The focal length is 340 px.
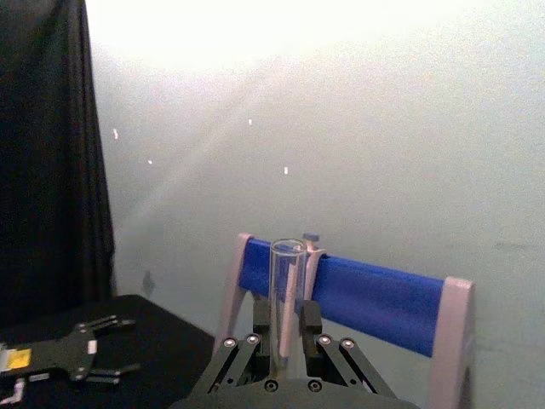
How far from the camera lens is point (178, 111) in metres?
0.730

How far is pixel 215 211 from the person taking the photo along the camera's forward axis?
682mm

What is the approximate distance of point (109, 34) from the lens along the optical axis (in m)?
0.892

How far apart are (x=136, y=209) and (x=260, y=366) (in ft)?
2.776

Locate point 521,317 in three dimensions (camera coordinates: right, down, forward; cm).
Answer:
(26.6, 12.0, 35.2)

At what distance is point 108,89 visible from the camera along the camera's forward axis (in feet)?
3.058

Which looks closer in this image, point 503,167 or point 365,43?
point 503,167

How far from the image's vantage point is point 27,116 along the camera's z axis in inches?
34.72

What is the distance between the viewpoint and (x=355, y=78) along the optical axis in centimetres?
45.1

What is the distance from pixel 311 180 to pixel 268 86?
175 mm

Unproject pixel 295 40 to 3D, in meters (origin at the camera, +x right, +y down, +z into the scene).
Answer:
(0.038, -0.252, 0.511)

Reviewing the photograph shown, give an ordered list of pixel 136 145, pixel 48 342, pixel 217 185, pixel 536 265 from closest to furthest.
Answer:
pixel 536 265
pixel 48 342
pixel 217 185
pixel 136 145

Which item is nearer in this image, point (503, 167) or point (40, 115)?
point (503, 167)

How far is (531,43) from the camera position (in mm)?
326

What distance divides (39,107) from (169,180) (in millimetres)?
456

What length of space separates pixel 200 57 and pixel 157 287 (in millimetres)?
572

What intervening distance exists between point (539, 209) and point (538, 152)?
0.056 m

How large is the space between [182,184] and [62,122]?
475mm

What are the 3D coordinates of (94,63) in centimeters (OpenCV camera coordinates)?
(-51.9, -41.5, 97.8)

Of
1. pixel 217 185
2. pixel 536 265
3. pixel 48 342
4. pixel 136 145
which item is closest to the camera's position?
pixel 536 265

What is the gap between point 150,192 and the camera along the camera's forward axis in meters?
0.844

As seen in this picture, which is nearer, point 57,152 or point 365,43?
point 365,43

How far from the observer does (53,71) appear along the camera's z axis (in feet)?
2.995
